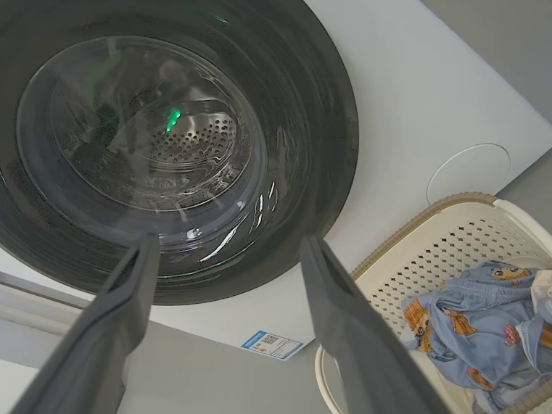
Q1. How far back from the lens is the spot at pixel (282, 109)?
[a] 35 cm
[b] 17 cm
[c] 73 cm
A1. [a]

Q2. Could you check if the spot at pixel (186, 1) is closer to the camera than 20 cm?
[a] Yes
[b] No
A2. [b]

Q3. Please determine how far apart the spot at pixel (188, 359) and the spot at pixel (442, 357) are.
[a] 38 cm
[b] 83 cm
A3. [b]

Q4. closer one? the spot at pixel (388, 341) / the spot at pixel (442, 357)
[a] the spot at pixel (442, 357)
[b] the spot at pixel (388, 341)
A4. [b]

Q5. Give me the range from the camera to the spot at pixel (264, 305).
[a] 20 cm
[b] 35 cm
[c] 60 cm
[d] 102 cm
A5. [c]

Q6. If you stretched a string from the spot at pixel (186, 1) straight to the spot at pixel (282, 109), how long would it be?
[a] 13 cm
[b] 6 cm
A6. [a]

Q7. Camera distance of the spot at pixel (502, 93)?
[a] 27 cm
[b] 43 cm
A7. [b]

